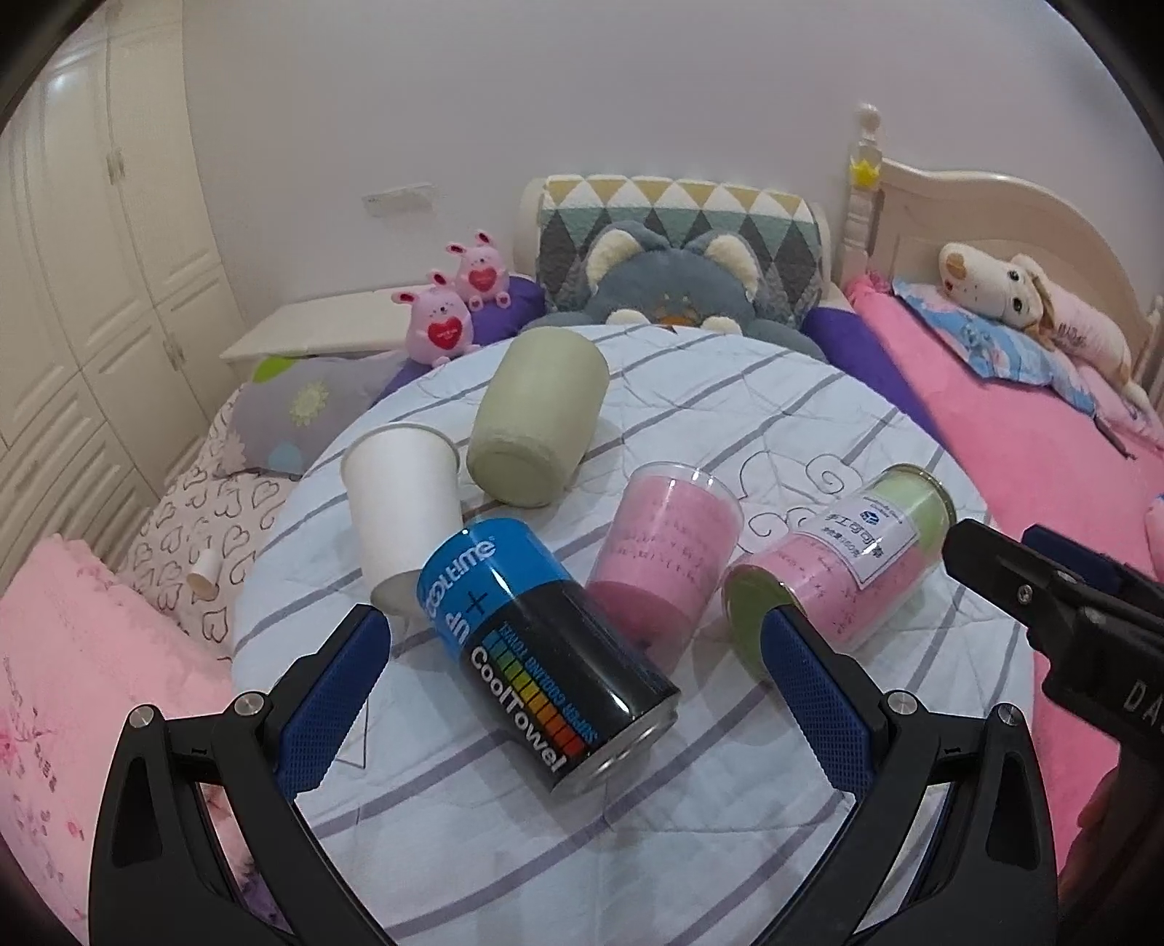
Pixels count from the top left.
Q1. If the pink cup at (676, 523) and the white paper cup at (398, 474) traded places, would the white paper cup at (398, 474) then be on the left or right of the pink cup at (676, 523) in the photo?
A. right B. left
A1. A

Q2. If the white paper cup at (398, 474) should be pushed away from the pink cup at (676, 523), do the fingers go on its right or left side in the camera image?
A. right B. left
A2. A

